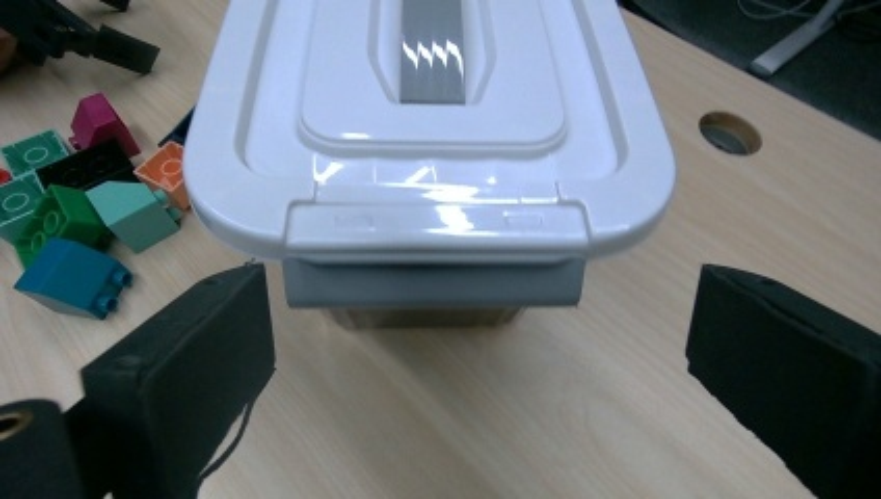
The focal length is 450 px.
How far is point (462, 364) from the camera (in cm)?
25.2
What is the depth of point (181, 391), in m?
0.06
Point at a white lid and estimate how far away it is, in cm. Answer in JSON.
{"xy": [335, 171], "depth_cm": 15.4}
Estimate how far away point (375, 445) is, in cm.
22.9
